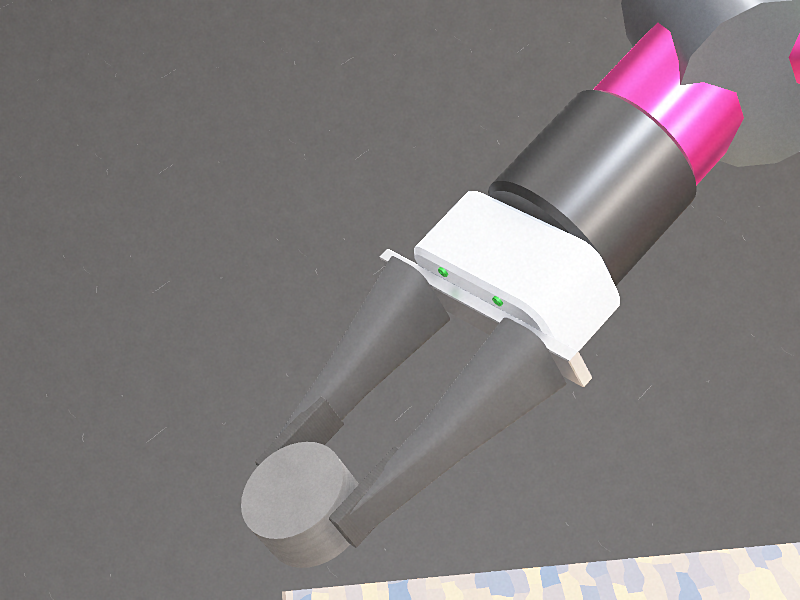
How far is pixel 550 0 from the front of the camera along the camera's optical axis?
128.42 inches

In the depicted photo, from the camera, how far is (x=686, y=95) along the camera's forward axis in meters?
0.639

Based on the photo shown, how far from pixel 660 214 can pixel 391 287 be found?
0.117 meters

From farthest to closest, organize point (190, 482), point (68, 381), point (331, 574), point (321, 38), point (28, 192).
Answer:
point (321, 38), point (28, 192), point (68, 381), point (190, 482), point (331, 574)

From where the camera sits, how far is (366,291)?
245.3 cm

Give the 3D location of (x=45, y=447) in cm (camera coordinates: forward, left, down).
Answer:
(217.6, 50.8, 21.1)

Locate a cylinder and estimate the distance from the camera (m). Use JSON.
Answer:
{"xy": [298, 503], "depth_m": 0.598}

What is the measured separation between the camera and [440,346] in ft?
7.667

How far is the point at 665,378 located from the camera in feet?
7.429

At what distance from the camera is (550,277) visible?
1.989 feet

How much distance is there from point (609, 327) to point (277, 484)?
1.795 metres

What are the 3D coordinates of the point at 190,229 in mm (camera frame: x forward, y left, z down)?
(2605, 359, -121)

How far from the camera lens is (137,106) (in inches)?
115.87

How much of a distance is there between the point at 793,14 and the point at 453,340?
5.680 ft

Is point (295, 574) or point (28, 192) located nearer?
point (295, 574)

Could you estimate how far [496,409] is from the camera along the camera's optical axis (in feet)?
1.969

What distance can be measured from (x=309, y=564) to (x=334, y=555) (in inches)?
0.42

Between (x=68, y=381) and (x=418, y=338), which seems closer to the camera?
(x=418, y=338)
